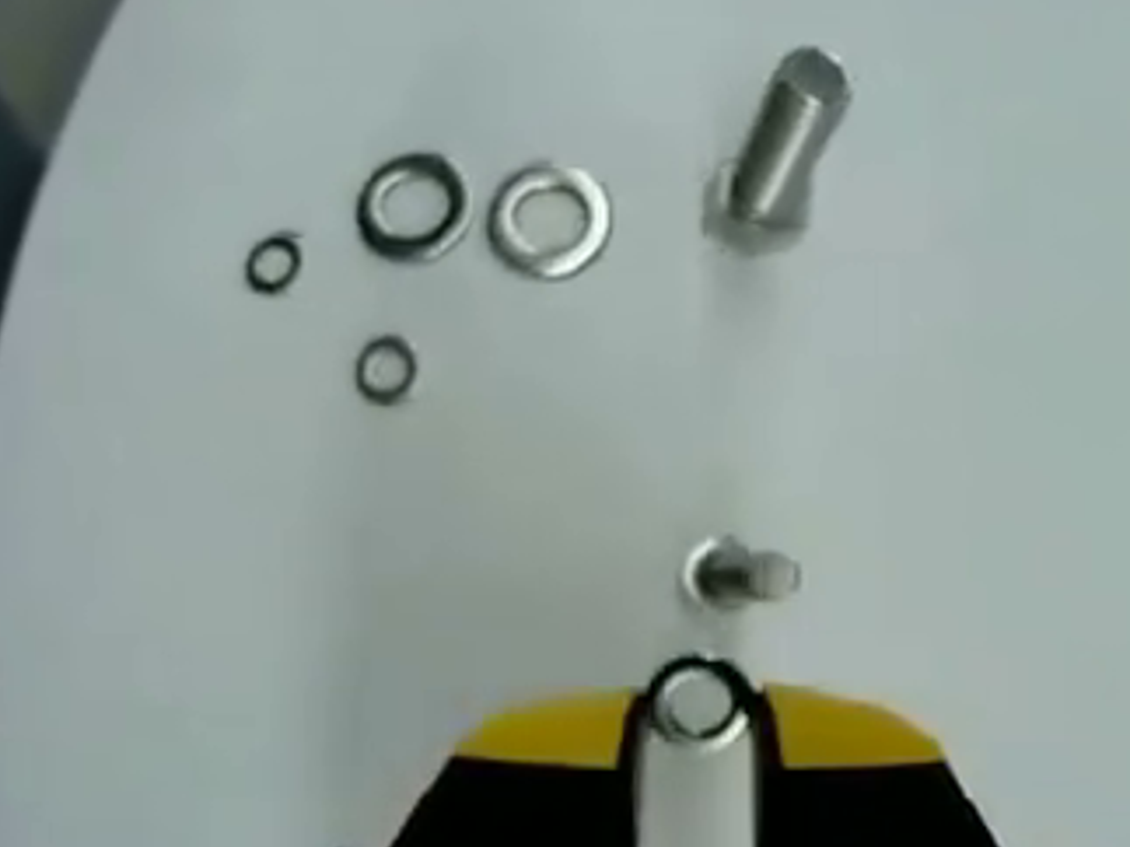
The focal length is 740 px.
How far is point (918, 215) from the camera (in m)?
0.226
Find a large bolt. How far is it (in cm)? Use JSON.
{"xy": [774, 148], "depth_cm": 17.4}
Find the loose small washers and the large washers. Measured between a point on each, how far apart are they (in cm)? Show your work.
Loose small washers: at (379, 369), depth: about 19.0 cm
Large washers: at (551, 222), depth: about 20.8 cm
Gap in the image plane: about 6.1 cm
Depth gap = 20.8 - 19.0 = 1.8 cm
Distance = sqrt(gap in the image plane^2 + depth gap^2) = sqrt(6.1^2 + 1.8^2) = 6.4 cm
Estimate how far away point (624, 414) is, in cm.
19.6
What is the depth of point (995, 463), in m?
0.206
